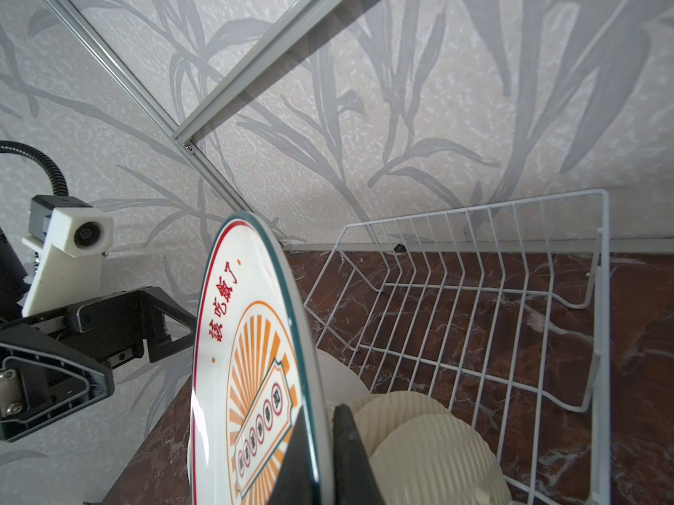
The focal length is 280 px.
1. Camera distance of the surface at (437, 46)?
33.1 centimetres
2. the camera and the surface at (215, 30) more than 70 centimetres apart?
nope
3. camera to the surface at (166, 485) distance pls
50.6 centimetres
